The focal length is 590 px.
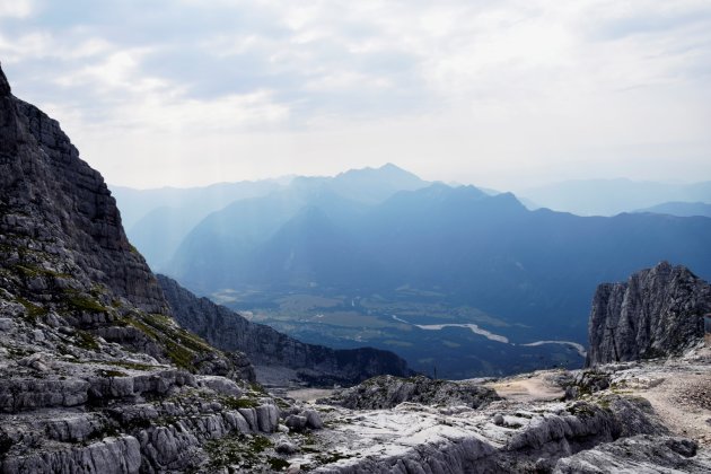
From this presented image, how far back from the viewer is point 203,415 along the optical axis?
51375 millimetres

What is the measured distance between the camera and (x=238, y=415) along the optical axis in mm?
54094

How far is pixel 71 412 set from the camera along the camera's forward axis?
146 ft

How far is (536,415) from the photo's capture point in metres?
68.8

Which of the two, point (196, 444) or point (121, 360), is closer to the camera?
point (196, 444)

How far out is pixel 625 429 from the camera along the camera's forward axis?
72.2m

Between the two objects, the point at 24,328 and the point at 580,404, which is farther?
the point at 580,404

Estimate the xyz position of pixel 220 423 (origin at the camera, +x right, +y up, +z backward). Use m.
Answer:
(-11.92, -16.50, -51.72)

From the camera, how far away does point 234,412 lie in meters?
54.1

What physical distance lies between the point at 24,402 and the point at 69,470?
738cm

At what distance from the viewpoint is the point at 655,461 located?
2343 inches

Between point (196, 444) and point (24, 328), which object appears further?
point (24, 328)

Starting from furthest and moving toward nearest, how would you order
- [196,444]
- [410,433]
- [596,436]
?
[596,436]
[410,433]
[196,444]

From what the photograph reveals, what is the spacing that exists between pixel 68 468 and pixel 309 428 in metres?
25.2

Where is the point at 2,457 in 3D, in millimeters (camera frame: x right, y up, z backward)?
(-22576, -14124, -37469)

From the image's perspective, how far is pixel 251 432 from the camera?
53.8m

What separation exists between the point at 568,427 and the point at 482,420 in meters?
9.84

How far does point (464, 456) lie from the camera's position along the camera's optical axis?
2247 inches

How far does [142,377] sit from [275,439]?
13176 mm

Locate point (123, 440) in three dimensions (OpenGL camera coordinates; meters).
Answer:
(-17.25, -15.15, -43.53)

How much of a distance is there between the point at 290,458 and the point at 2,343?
93.3 feet

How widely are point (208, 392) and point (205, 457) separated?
37.7 feet

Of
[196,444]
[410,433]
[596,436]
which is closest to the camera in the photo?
[196,444]
